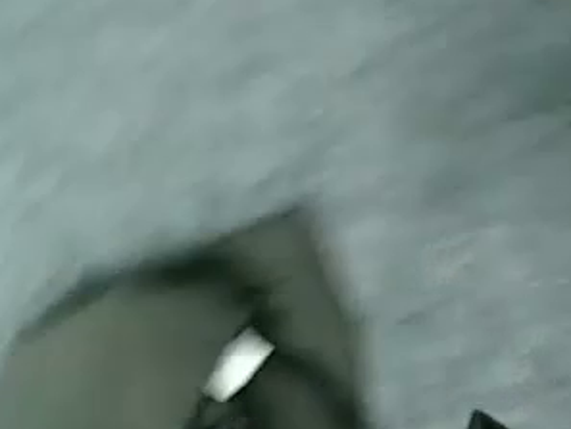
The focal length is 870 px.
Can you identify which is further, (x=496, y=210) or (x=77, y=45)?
(x=77, y=45)

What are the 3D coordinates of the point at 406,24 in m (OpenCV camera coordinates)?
(0.035, -0.054, 0.255)

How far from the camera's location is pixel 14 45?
0.28 metres

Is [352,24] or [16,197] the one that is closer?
[352,24]

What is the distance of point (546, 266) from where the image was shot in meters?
0.24

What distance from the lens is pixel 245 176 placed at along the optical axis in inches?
10.43

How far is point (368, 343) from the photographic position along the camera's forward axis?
0.836ft

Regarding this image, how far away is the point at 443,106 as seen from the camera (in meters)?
0.25

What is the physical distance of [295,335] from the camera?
251mm

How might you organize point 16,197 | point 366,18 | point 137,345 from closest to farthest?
1. point 137,345
2. point 366,18
3. point 16,197

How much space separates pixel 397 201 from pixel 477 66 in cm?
4.4

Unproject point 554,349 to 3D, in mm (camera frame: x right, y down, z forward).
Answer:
(77, 38, 243)

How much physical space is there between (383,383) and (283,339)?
0.108 feet

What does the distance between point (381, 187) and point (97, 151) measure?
0.296 ft

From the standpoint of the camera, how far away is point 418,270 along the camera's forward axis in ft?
0.83

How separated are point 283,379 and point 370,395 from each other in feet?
0.09

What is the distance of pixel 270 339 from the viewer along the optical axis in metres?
0.25

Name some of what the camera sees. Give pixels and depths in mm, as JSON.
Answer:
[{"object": "crumpled dark grey shirt", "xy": [95, 412], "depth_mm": 232}]
